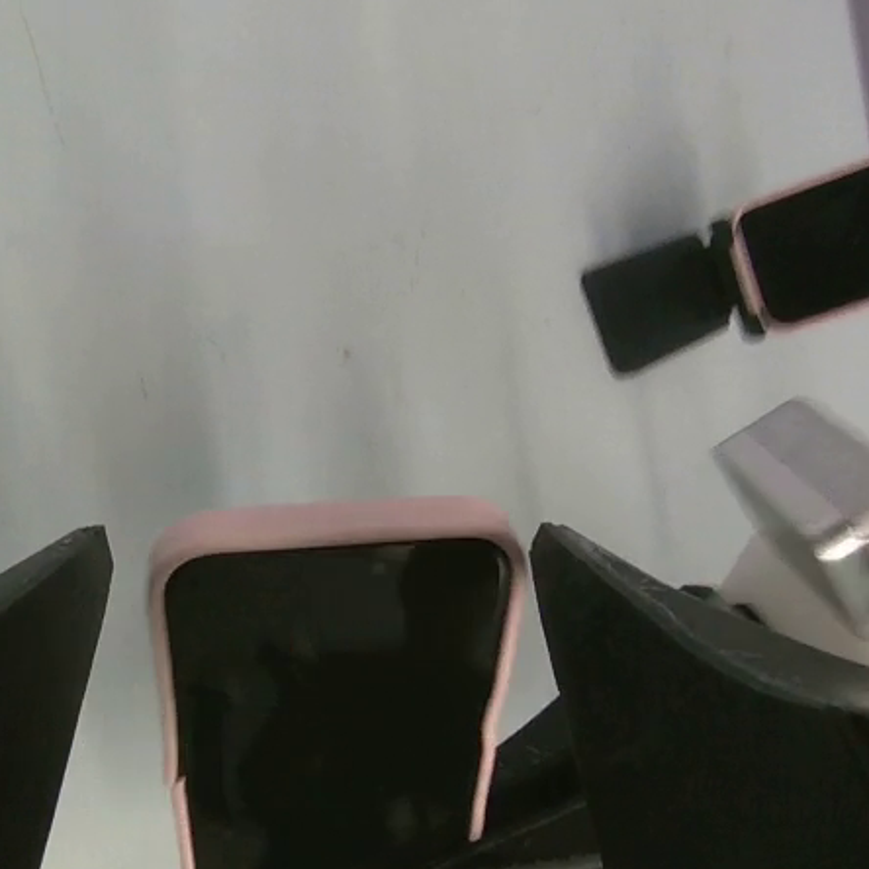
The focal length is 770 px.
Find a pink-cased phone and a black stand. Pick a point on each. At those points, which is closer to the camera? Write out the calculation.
Pink-cased phone: at (410, 519), depth ≈ 15.0 cm
Black stand: at (658, 300), depth ≈ 48.3 cm
Compare the depths: 15.0 < 48.3
Closer: pink-cased phone
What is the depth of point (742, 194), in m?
0.55
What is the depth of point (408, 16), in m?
0.43
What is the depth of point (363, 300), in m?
0.40
